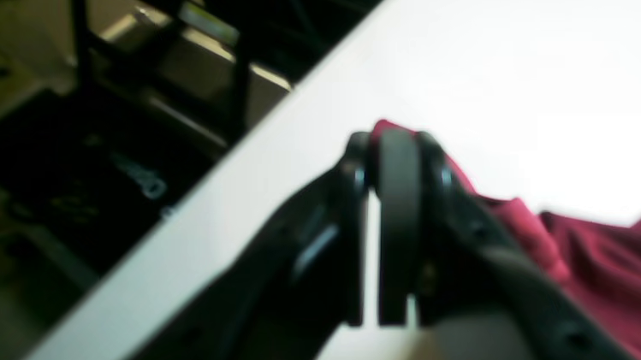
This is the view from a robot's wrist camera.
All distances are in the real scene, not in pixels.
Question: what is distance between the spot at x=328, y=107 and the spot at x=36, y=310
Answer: about 1.057 m

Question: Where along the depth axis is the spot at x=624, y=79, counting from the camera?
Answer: about 0.292 m

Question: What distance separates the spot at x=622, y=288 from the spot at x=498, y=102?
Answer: about 0.144 m

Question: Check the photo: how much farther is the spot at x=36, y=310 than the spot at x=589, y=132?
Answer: about 0.834 m

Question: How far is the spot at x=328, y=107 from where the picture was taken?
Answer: about 0.330 m

